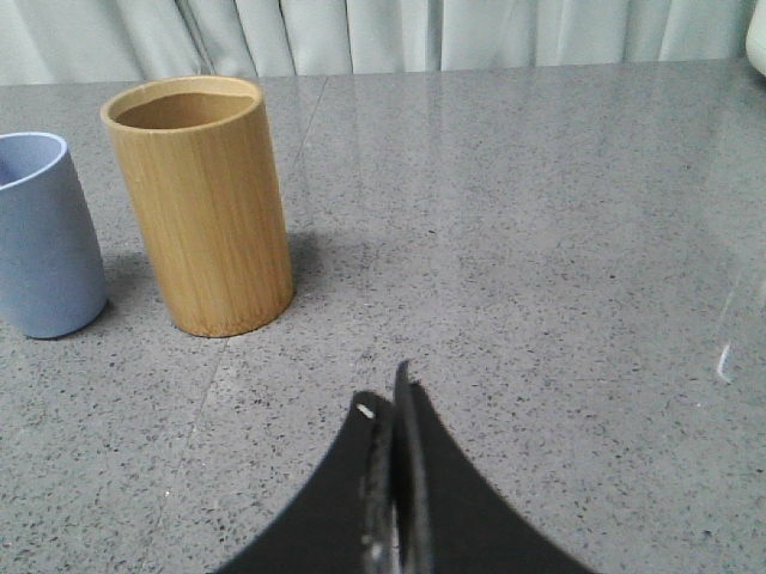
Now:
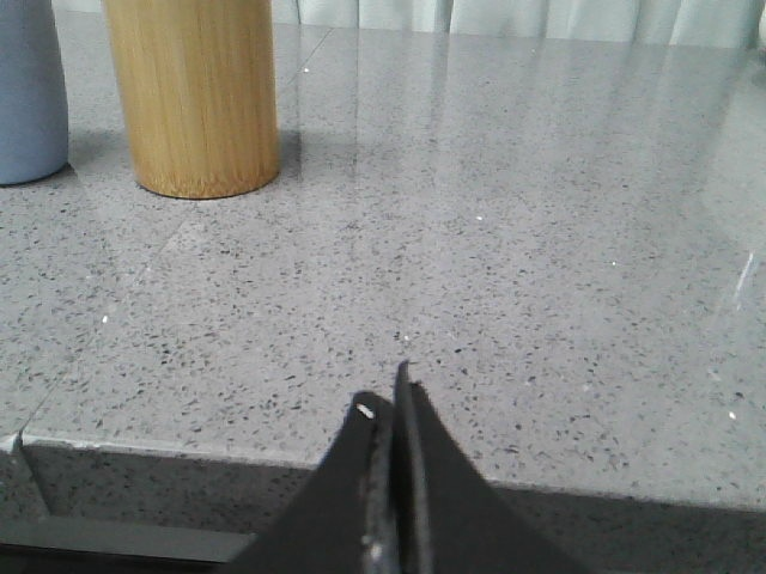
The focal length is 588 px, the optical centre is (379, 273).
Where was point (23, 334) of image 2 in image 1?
[102, 517]
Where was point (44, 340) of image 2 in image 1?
[121, 523]
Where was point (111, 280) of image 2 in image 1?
[165, 447]
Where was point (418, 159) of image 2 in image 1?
[420, 259]
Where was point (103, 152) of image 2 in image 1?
[136, 283]
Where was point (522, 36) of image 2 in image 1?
[513, 67]
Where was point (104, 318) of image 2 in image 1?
[166, 493]
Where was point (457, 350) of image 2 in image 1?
hidden
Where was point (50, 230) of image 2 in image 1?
[105, 389]
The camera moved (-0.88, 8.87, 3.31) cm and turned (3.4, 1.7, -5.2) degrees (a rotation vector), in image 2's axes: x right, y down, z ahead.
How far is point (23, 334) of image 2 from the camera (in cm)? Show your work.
Match in image 1: (102, 517)
Lens distortion: small
Corrected for the turn = (102, 517) rotated by (-3.4, -1.7, 5.2) degrees = (49, 535)
Parallax in y = 535 - 334 = 201 px
Pixels from centre = 535 - 273 = 262 px
Depth = (focal length · move down - pixels from centre · move ahead) / parallax = (588 · 8.87 - 262 · 3.31) / 201 = (5215.56 - 867.22) / 201 = 4348.34 / 201 = 21.6 cm
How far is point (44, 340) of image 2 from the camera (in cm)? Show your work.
Match in image 1: (121, 523)
Lens distortion: small
Corrected for the turn = (121, 523) rotated by (-3.4, -1.7, 5.2) degrees = (68, 543)
Parallax in y = 543 - 340 = 203 px
Pixels from centre = 543 - 273 = 270 px
Depth = (focal length · move down - pixels from centre · move ahead) / parallax = (588 · 8.87 - 270 · 3.31) / 203 = (5215.56 - 893.7) / 203 = 4321.86 / 203 = 21.3 cm
